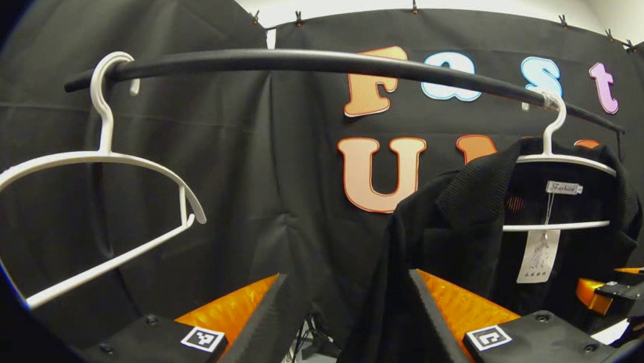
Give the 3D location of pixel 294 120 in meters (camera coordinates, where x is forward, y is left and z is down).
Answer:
(1.017, 0.120, -0.286)

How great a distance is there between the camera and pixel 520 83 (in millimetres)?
667

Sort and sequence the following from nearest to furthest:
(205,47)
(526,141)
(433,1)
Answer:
(526,141) → (205,47) → (433,1)

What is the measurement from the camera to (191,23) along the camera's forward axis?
1.897 feet

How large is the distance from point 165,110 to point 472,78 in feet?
2.222

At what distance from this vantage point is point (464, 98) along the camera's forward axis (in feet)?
2.421

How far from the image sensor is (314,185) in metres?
1.031

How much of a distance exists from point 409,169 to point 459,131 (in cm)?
23.2

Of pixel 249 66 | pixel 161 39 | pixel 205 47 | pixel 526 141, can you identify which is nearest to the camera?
pixel 249 66

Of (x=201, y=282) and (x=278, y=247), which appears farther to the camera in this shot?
(x=278, y=247)

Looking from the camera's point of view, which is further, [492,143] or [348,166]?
[348,166]

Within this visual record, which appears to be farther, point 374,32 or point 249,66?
point 374,32

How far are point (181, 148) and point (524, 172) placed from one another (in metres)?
0.743

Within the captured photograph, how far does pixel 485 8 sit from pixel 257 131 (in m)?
1.360

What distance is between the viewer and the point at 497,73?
2.311ft

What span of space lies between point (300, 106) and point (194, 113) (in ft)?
1.571

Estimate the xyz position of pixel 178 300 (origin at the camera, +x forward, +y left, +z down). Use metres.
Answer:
(0.526, 0.398, 0.375)

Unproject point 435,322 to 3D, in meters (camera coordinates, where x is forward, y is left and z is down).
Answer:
(0.081, -0.045, 0.069)

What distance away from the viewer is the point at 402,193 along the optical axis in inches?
32.10

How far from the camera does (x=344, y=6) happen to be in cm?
103.5

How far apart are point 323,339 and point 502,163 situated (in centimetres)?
124.9

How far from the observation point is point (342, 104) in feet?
3.025

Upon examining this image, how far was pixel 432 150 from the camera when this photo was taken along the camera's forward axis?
2.553 feet
